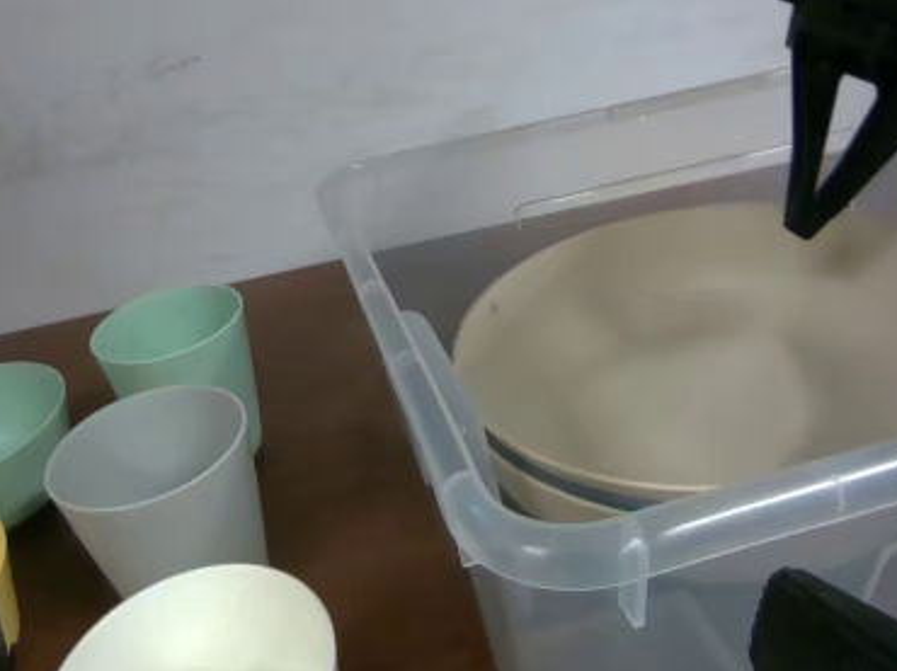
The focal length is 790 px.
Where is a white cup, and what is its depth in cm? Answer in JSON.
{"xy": [151, 471], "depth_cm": 33.2}
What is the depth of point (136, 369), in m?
0.362
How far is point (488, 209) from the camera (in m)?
0.399
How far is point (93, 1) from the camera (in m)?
0.526
